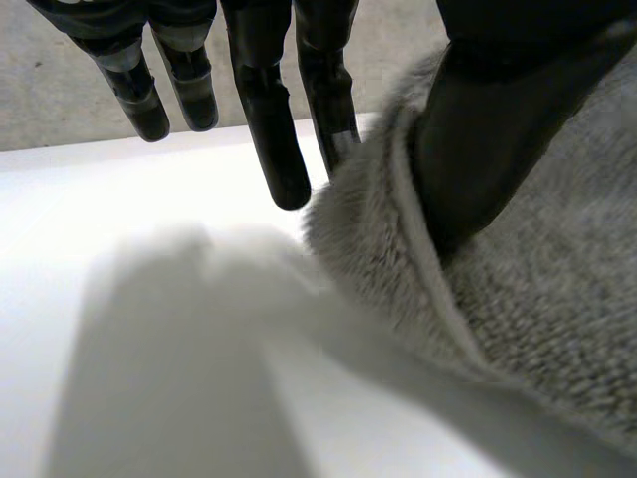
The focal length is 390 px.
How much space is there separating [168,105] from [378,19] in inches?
14.48

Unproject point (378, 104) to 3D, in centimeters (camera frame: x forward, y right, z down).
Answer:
(70.1, 10.6, -24.9)

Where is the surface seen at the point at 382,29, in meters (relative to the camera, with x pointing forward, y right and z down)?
(0.652, 0.106, -0.358)

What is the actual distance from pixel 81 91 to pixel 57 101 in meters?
0.032

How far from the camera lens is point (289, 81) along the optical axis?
0.620 metres

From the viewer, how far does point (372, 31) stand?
64.6 centimetres

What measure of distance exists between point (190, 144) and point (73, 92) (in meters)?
0.171

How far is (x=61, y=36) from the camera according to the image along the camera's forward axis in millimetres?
482

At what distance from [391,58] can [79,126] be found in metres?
0.505

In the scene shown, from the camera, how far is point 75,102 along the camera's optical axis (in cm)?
51.3

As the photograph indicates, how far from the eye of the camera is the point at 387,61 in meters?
0.678

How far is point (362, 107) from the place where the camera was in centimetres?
69.1

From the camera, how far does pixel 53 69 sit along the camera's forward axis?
1.609 ft

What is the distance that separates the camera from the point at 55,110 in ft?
1.664
